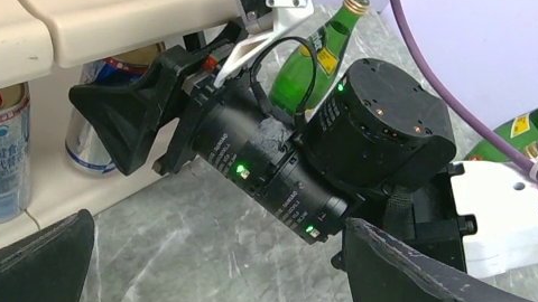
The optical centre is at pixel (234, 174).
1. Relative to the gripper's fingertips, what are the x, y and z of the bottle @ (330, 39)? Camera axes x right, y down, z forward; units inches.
(4.6, -6.9, 14.4)
